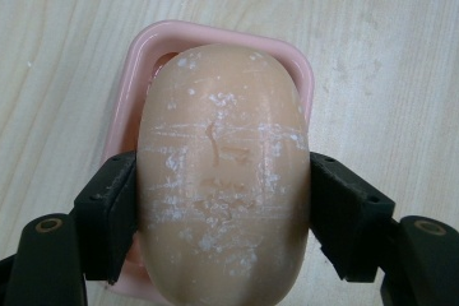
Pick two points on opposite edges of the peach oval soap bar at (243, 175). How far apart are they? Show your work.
Actual size ≈ 5.1 cm
Edge pixels: (138, 175), (309, 175)
Size in pixels = 309 - 138 = 171 px
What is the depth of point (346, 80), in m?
0.155
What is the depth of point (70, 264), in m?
0.054
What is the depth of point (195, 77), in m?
0.080
